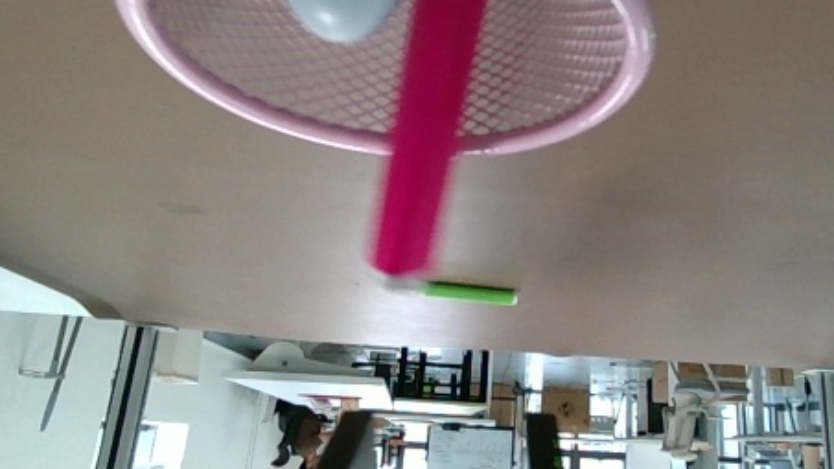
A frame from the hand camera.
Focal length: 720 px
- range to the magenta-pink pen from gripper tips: 0.085 m
